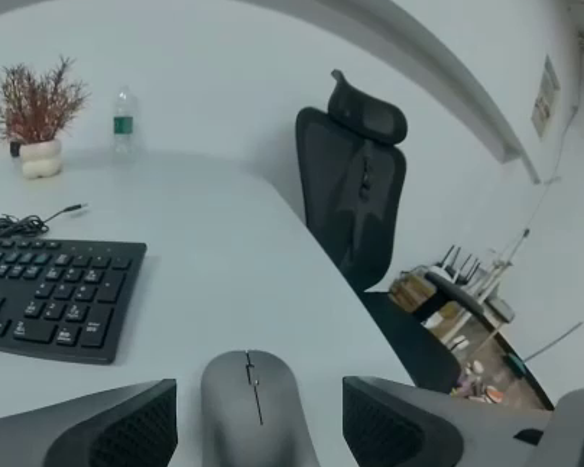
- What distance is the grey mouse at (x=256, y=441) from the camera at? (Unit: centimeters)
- 8 cm.
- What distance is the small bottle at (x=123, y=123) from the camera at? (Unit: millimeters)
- 578 mm.
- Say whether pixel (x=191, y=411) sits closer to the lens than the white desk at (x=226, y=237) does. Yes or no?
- Yes.
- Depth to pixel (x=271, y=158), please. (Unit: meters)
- 0.87 m.
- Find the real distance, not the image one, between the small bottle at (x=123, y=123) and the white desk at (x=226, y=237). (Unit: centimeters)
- 66 cm.
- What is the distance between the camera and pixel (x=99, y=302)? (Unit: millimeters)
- 120 mm.
